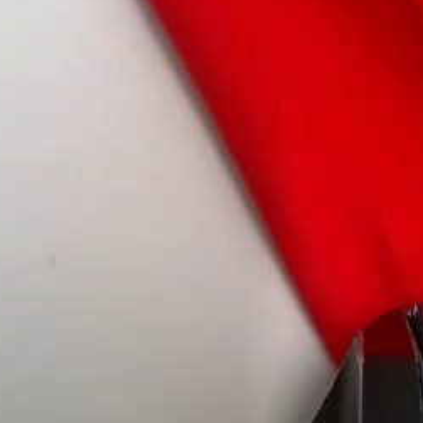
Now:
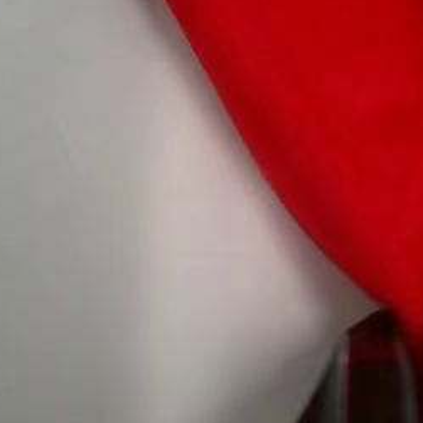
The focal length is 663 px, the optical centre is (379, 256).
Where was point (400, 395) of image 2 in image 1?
on the gripper
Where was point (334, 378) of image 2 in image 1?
on the gripper
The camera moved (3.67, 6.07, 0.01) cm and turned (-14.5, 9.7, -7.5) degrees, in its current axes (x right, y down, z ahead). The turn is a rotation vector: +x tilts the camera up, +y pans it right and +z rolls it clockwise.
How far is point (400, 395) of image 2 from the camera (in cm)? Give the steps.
In image 1: it moves with the camera, so can't triangulate
Depth ≈ 7.1 cm
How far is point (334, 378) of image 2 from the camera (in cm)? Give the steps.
In image 1: it moves with the camera, so can't triangulate
Depth ≈ 7.5 cm
